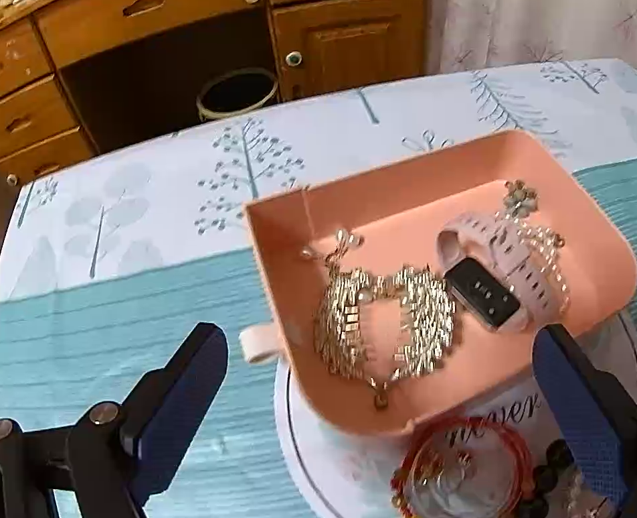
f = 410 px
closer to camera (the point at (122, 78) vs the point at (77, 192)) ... point at (77, 192)
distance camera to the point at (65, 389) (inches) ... 8
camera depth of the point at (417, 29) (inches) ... 31
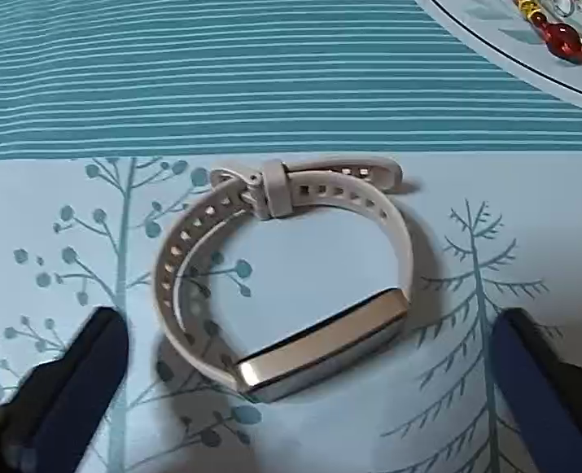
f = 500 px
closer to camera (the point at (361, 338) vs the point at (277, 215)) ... point at (361, 338)
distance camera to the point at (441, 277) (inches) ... 5
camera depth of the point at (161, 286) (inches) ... 5
